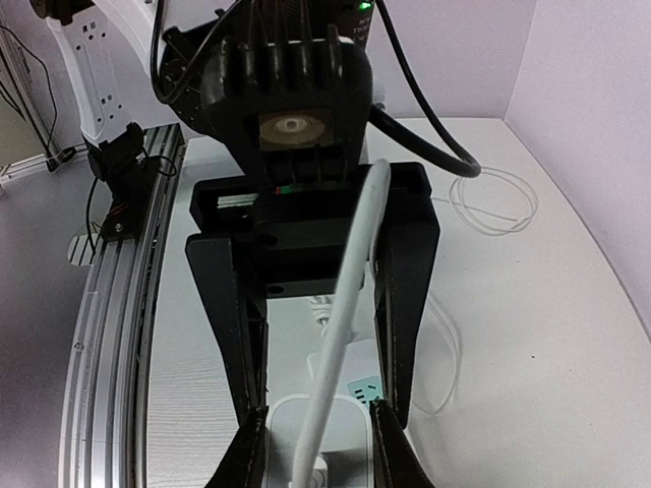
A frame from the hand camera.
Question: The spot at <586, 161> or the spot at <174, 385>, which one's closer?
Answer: the spot at <174, 385>

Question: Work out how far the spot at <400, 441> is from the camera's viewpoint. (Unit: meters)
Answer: 0.071 metres

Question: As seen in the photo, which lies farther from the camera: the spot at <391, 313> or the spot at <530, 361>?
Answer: the spot at <530, 361>

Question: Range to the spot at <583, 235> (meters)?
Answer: 0.489 metres

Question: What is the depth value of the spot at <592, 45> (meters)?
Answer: 0.409 metres

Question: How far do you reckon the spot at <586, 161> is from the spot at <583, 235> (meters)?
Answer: 0.142 metres

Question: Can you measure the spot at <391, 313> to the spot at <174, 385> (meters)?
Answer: 0.336 metres

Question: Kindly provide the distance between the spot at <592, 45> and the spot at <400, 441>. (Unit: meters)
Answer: 0.693 metres

